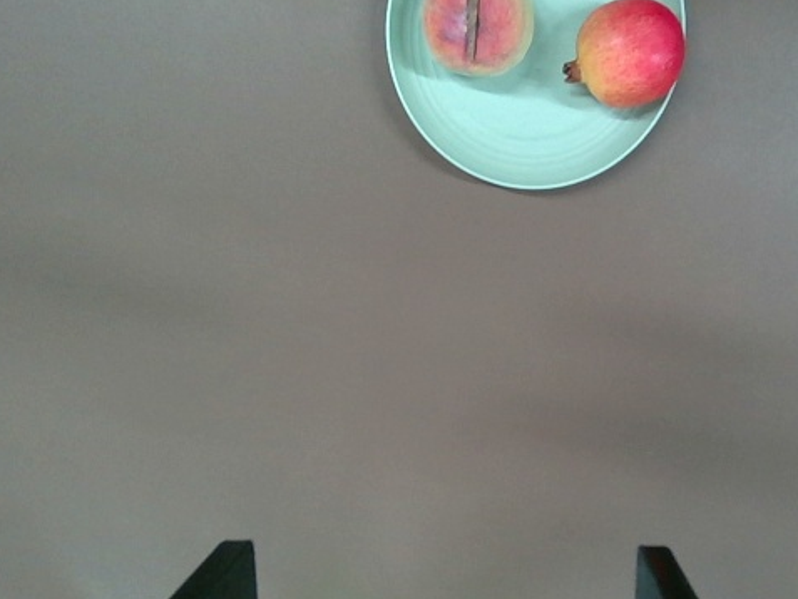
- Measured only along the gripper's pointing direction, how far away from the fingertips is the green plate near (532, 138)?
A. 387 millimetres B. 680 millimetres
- A
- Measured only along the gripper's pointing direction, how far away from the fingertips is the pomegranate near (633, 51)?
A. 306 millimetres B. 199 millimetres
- A
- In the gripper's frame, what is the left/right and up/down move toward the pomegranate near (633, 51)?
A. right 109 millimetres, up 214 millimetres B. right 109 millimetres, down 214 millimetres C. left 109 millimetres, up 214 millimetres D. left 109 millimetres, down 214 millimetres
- A
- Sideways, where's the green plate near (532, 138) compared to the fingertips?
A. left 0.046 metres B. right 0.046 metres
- B
